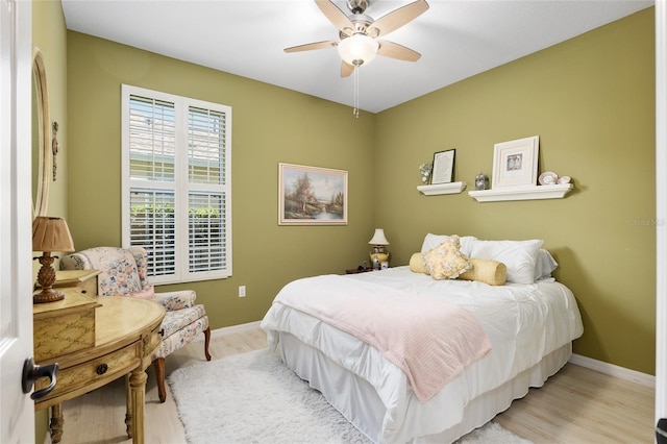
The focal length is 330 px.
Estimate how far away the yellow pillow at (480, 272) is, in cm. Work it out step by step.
Edge pixels: (461, 274), (505, 283)
Actual span ≈ 38.6 cm
Span in pixels = √((505 − 461)² + (283 − 274)²) = 45 px
Distance = focal length × actual span ÷ span in pixels = 330 × 38.6 ÷ 45 = 283.1 cm
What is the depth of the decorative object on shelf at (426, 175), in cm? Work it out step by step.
Edge pixels: (425, 163), (425, 184)
Actual span ≈ 26.9 cm
Span in pixels = 184 − 163 = 21 px
Distance = focal length × actual span ÷ span in pixels = 330 × 26.9 ÷ 21 = 422.7 cm
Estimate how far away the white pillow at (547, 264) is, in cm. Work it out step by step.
Edge pixels: (543, 248), (543, 279)
Actual span ≈ 28.8 cm
Span in pixels = 279 − 248 = 31 px
Distance = focal length × actual span ÷ span in pixels = 330 × 28.8 ÷ 31 = 306.6 cm
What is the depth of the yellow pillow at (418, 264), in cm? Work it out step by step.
Edge pixels: (418, 252), (418, 273)
Actual span ≈ 21.9 cm
Span in pixels = 273 − 252 = 21 px
Distance = focal length × actual span ÷ span in pixels = 330 × 21.9 ÷ 21 = 344.1 cm
